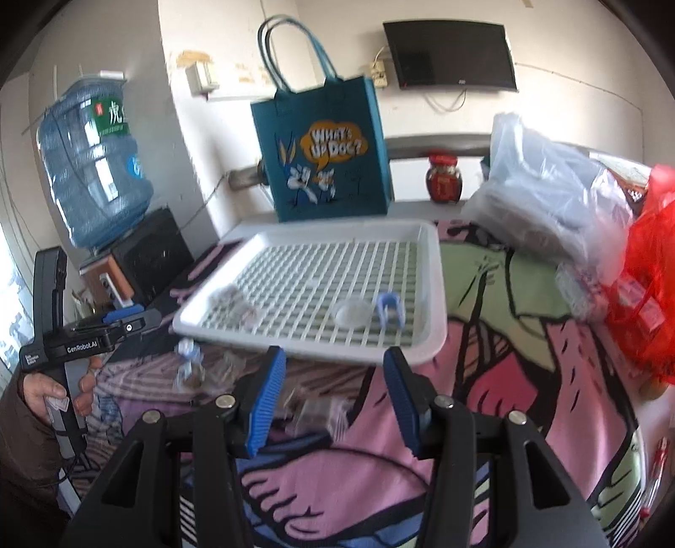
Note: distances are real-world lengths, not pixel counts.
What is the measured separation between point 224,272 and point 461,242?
369mm

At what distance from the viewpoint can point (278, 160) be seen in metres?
0.508

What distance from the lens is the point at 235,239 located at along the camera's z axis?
0.564 meters

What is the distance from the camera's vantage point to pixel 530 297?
9.33 inches

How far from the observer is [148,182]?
47.0 centimetres

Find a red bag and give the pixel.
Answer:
(650,270)

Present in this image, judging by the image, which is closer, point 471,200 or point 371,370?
point 371,370

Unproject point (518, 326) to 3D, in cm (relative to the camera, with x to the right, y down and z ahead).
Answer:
(18.9, 4.2, 21.4)

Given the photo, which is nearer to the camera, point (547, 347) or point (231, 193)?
point (547, 347)

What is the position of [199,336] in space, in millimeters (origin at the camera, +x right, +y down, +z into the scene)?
(-148, 57, 255)

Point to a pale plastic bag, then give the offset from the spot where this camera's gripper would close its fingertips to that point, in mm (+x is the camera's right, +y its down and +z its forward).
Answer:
(544, 198), offset (312, -164, 145)

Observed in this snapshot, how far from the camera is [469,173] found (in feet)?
3.677

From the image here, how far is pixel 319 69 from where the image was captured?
1194 millimetres

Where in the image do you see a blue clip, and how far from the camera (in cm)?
[390,303], 24.7 cm

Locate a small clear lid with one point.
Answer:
[353,313]

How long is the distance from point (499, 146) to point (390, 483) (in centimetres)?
44.7

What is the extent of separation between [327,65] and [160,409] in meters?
0.609

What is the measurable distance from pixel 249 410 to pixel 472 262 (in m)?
0.334

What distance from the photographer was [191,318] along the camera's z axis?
0.307 metres

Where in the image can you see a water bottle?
[93,169]

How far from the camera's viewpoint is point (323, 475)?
0.498 ft

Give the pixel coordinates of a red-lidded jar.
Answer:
(444,179)

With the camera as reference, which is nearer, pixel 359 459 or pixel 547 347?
pixel 359 459
